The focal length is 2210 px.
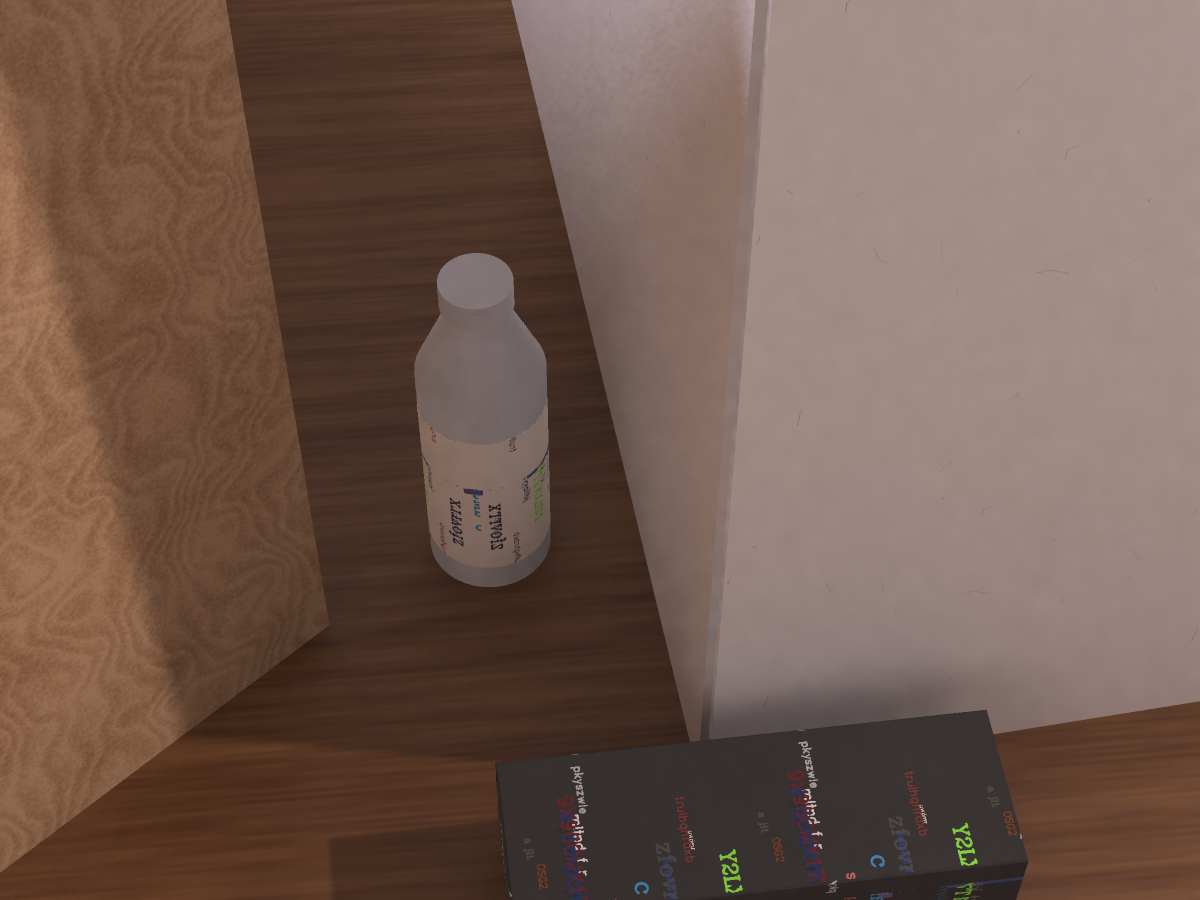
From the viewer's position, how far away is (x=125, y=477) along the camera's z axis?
2.621ft

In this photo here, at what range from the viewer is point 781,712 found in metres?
0.89

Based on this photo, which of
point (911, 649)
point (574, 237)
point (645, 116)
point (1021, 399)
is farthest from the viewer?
point (574, 237)

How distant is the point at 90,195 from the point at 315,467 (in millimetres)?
335

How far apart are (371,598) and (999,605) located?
11.16 inches

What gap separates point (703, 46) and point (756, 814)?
0.996 ft

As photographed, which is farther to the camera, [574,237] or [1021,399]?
[574,237]

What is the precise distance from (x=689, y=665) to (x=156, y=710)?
220 mm

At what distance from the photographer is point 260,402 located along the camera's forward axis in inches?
32.77

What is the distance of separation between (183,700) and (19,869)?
9.3 centimetres

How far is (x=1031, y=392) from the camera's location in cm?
75.1

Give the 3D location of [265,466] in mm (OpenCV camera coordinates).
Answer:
(-130, 6, 860)

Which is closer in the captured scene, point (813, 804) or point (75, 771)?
point (813, 804)

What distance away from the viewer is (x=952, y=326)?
0.72 m

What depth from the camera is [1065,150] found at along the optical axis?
2.167 ft

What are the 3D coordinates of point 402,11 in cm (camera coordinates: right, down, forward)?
(-10.9, -24.3, 122.1)

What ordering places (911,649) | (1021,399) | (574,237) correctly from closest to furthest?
(1021,399) → (911,649) → (574,237)

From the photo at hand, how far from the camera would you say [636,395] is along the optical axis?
3.100 feet

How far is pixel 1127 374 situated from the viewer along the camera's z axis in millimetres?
753

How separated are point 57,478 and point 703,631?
0.25 metres

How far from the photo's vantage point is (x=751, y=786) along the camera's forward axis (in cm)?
84.0

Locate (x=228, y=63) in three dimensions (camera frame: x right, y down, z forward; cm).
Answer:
(-12.0, -12.4, 71.0)
